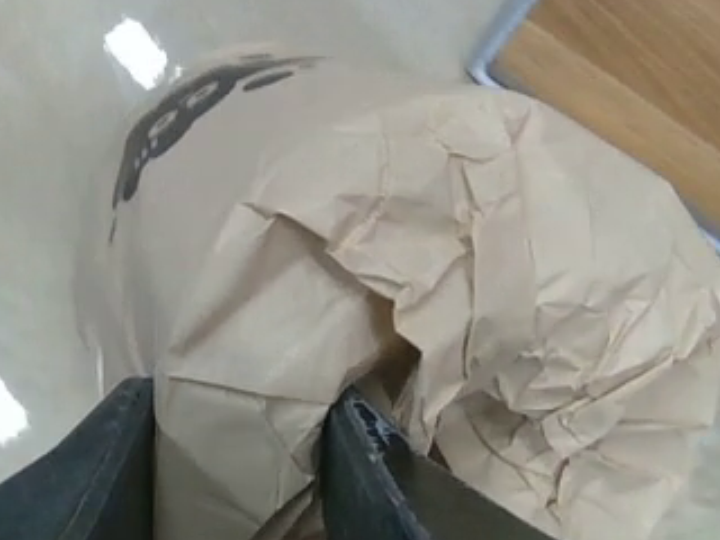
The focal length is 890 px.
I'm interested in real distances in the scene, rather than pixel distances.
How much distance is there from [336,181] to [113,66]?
18.6 cm

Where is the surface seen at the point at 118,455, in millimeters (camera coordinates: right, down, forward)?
(-29, 22, 103)

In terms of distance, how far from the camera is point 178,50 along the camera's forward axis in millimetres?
294

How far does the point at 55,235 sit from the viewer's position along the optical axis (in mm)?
278

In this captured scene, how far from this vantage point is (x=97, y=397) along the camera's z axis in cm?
27.1

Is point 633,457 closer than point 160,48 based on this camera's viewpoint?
Yes

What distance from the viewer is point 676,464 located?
0.546 ft

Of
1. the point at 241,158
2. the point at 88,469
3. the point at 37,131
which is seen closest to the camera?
the point at 88,469

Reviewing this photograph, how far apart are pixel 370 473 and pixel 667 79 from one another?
234 mm

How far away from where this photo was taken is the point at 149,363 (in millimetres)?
144

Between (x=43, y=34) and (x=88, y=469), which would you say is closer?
(x=88, y=469)

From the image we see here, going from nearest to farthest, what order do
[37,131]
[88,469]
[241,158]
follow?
[88,469]
[241,158]
[37,131]

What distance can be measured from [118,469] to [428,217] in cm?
5.9

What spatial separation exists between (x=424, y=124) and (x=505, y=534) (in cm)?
7.3

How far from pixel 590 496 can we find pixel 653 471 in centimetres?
1.3

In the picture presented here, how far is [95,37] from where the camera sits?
292 mm

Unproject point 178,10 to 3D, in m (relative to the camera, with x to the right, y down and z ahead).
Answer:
(-0.062, -0.088, 0.296)

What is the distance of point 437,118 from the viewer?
140 millimetres

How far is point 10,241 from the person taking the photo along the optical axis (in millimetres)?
276

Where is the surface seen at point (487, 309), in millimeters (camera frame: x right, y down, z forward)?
(19, 6, 137)

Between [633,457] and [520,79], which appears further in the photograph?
[520,79]

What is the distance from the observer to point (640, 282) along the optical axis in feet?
0.489

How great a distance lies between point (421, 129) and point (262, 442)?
0.175 ft
